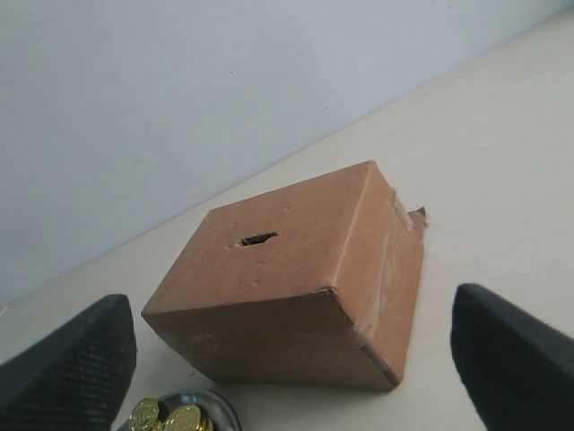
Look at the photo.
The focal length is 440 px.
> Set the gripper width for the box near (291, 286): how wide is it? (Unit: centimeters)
21.6
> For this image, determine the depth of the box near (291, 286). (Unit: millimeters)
278
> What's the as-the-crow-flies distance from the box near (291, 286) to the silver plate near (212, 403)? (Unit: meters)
0.173
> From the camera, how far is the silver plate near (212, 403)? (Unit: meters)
0.383
